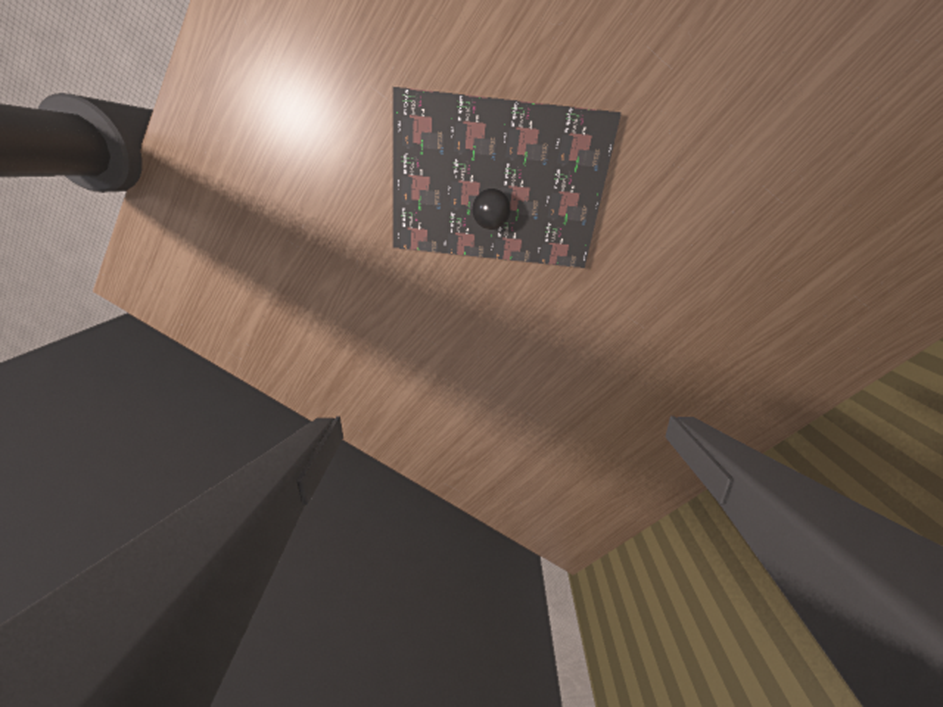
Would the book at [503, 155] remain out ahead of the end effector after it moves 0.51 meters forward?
No
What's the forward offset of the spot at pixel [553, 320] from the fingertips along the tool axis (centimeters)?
About 35 centimeters
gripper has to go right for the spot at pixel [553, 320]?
Yes
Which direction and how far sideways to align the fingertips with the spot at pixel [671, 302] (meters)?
Right by 0.24 meters
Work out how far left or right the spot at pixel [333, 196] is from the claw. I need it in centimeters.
Left by 16 centimeters
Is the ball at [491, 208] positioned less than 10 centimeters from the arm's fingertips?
No
